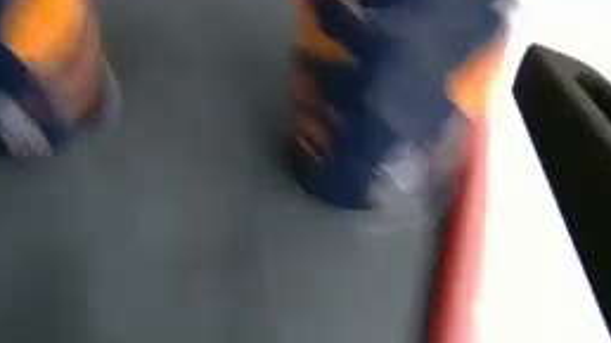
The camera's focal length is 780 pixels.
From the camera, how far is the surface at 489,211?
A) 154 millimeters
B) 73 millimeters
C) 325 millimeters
C
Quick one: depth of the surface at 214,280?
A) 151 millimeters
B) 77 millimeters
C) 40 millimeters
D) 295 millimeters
D
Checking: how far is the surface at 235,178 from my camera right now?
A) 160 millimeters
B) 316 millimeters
B
